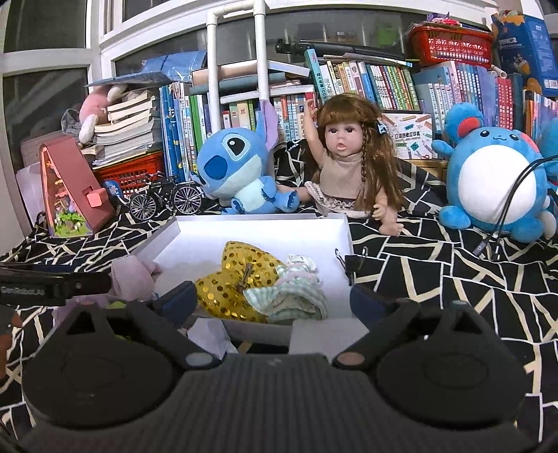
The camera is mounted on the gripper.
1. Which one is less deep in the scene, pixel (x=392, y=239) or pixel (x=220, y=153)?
pixel (x=392, y=239)
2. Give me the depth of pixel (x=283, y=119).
52.6 centimeters
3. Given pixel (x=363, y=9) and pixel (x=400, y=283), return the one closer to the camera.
pixel (x=400, y=283)
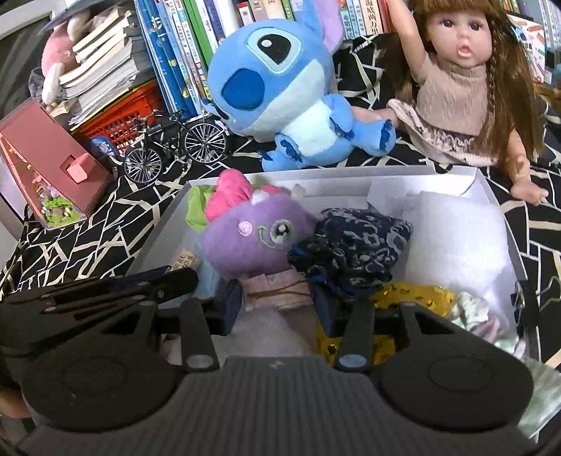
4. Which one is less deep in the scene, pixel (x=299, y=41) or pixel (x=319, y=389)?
pixel (x=319, y=389)
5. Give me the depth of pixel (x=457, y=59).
16.2 centimeters
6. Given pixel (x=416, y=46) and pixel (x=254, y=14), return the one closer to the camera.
pixel (x=416, y=46)
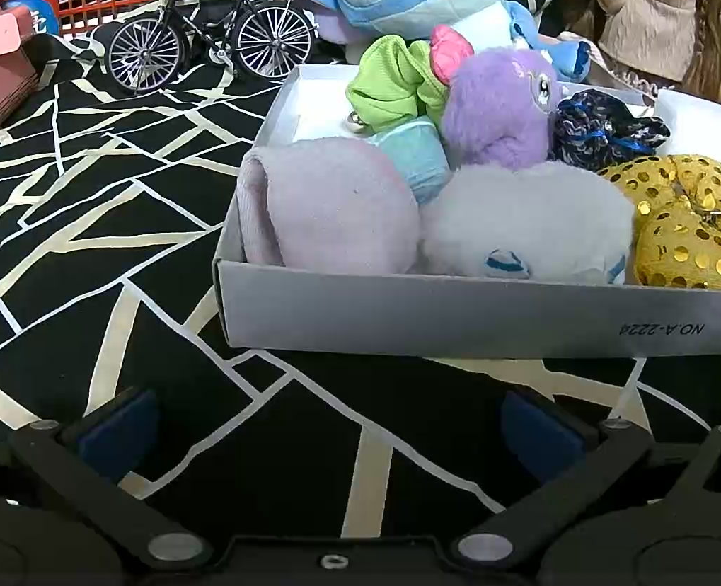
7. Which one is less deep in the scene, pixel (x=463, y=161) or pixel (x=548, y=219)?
pixel (x=548, y=219)
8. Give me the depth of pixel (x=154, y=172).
26.8 centimeters
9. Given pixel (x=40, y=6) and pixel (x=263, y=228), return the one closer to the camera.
pixel (x=263, y=228)
